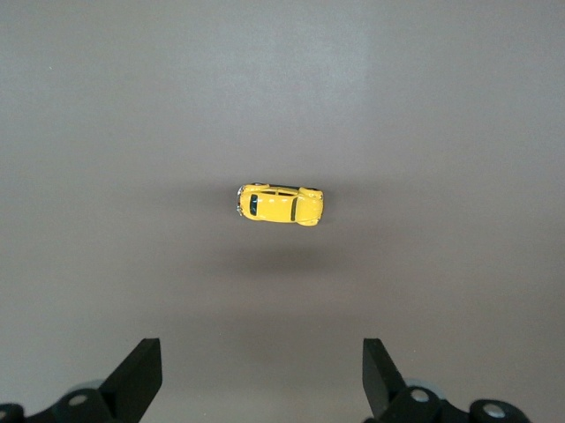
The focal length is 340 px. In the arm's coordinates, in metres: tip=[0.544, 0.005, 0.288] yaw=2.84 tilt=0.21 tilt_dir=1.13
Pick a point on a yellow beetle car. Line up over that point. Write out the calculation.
Yellow beetle car: pixel (261, 202)
Going straight down, the gripper lands at: (282, 204)
Error right in the picture ~ -0.025 m
Error up in the picture ~ 0.003 m
Picture right, in the arm's axes = (cos(yaw), sin(yaw)) = (cos(2.84), sin(2.84)) = (-0.955, 0.297)
Picture up, in the arm's axes = (-sin(yaw), cos(yaw)) = (-0.297, -0.955)
Move = error right * picture right + error up * picture up = -0.025 * (-0.955, 0.297) + 0.003 * (-0.297, -0.955) = (0.023, -0.010) m
Goal = tip + move = (0.544, 0.005) + (0.023, -0.010) = (0.567, -0.005) m
Length of the move = sqrt(0.023**2 + (-0.010)**2) = 0.025 m
Lined up already (within 0.02 m)? 0.025 >= 0.02, so no
